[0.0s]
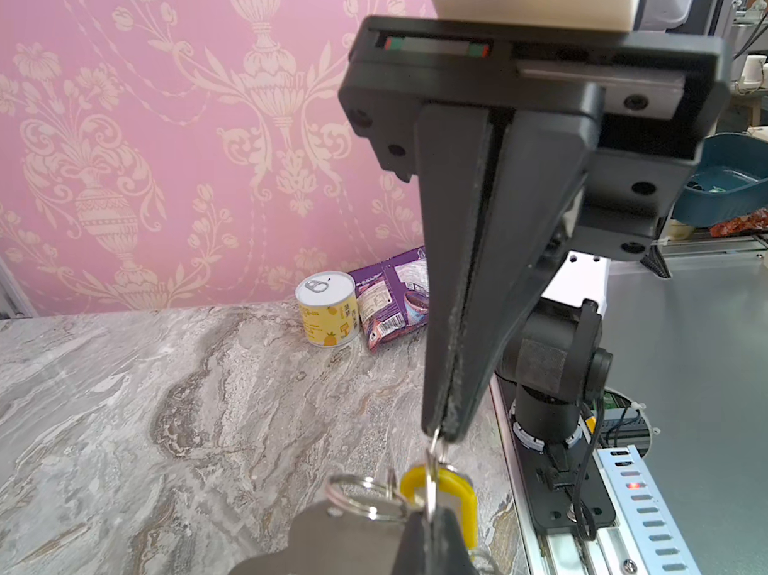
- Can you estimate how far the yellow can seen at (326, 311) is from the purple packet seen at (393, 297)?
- roughly 9.3 centimeters
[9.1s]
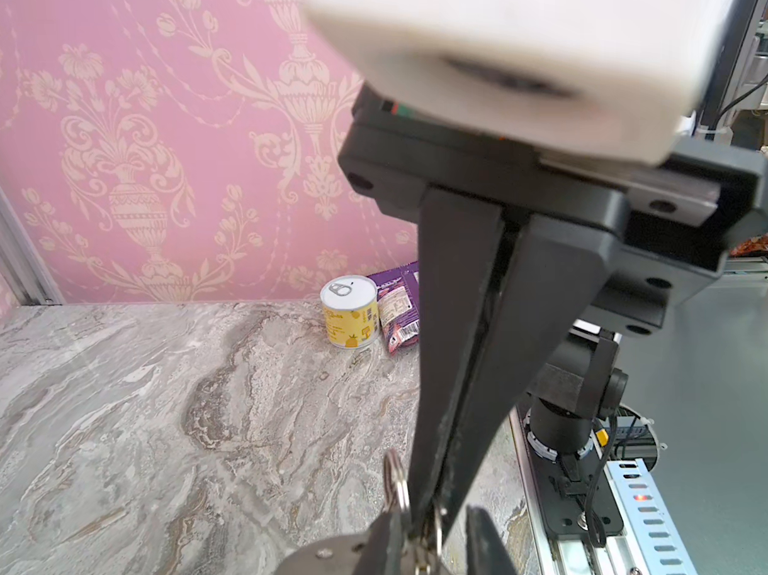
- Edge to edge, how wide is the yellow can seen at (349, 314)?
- 7.2 centimeters
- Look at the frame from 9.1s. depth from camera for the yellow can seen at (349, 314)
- Somewhere near 54.8 centimeters.
